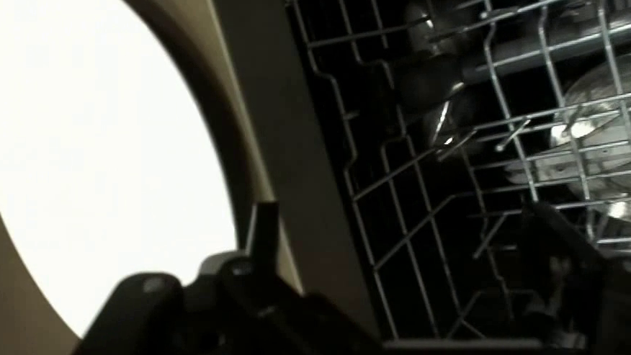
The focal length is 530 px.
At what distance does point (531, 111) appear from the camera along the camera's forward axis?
0.44 metres

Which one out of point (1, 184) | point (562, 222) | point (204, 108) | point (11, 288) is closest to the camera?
point (562, 222)

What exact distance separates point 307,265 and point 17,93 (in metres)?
0.19

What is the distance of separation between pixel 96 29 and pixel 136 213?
0.289 ft

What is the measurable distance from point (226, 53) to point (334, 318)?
0.411 ft

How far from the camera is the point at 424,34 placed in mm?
477

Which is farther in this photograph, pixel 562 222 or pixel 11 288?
pixel 11 288

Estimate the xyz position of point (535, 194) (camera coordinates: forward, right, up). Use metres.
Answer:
(0.472, 0.195, -0.015)

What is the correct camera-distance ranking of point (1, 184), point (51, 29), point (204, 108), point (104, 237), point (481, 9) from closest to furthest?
point (204, 108) < point (51, 29) < point (104, 237) < point (1, 184) < point (481, 9)

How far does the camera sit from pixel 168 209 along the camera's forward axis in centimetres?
23.9

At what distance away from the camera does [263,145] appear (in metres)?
0.20

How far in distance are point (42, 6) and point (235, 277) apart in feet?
0.60

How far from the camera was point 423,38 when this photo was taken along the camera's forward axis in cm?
47.7

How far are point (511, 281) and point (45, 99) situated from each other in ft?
1.42

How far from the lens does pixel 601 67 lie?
41.0 centimetres

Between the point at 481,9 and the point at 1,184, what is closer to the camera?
the point at 1,184

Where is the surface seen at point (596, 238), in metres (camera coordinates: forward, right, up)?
(0.452, 0.237, -0.052)

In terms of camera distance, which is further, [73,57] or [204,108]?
[73,57]

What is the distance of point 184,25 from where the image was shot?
199mm

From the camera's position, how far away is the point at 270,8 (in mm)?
211

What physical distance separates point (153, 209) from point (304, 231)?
7.9cm

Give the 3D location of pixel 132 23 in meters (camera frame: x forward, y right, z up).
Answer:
(0.199, -0.069, 0.059)

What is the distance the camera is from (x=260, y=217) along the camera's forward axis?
0.488 ft
